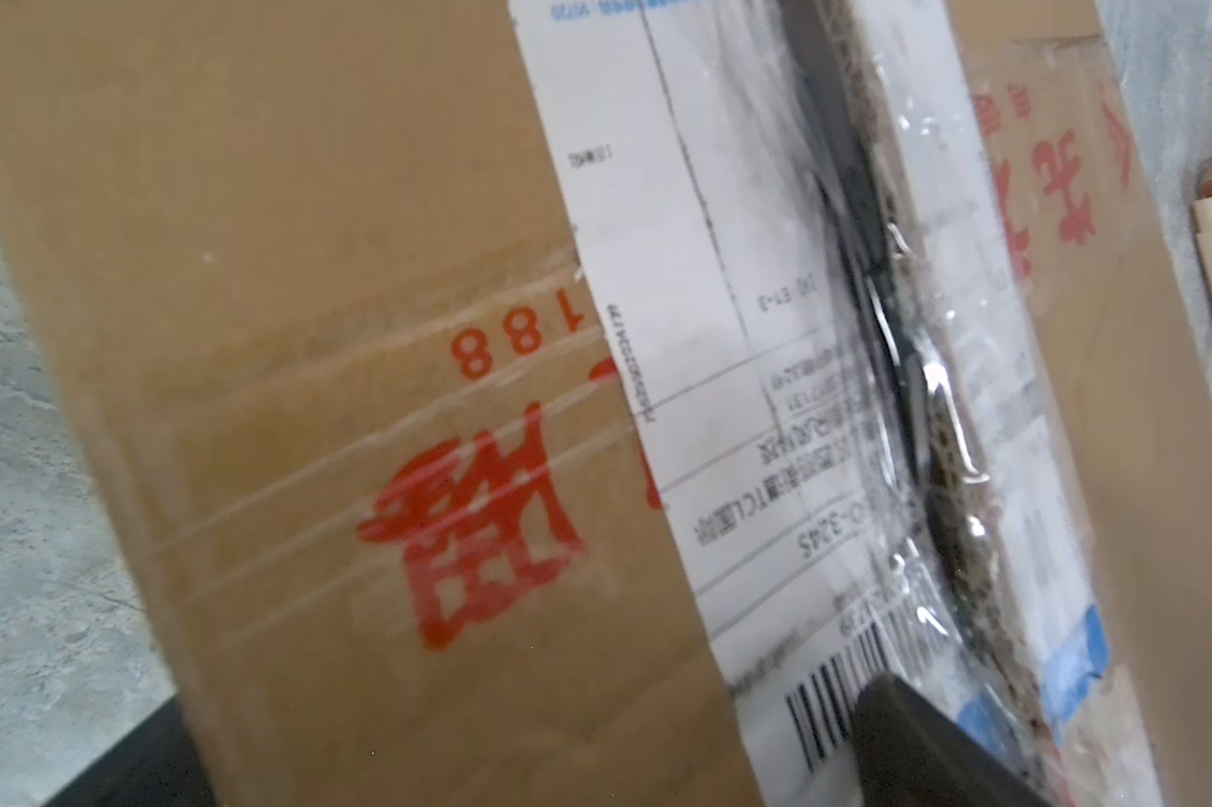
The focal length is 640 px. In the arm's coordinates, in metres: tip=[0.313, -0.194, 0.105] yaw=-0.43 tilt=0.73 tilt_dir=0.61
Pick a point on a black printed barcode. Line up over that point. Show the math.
Black printed barcode: pixel (822, 701)
Spot straight below the gripper: (532, 714)
Gap right in the image ≈ 0.034 m
Gap up in the image ≈ 0.003 m
Image right, in the arm's axes = (cos(yaw), sin(yaw)) = (cos(-0.43), sin(-0.43)) = (0.909, -0.417)
Image up, in the arm's axes = (-sin(yaw), cos(yaw)) = (0.417, 0.909)
Move = gap right × image right + gap up × image up = 0.034 × (0.909, -0.417) + 0.003 × (0.417, 0.909) = (0.032, -0.011) m
New position = tip + move = (0.313, -0.194) + (0.032, -0.011) = (0.345, -0.205) m
Length of the move = √(0.032² + (-0.011)²) = 0.034 m
Lined up to begin with (within 0.02 m)? 0.034 ≥ 0.02, so no
